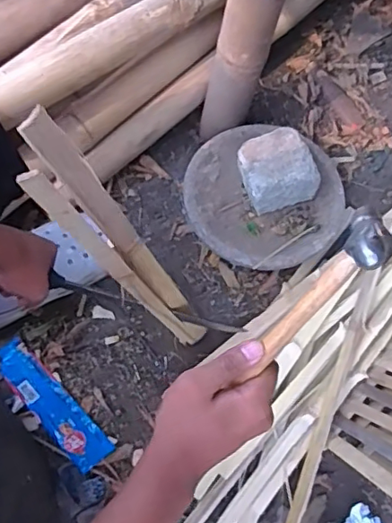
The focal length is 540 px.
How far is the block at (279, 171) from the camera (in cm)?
85.8
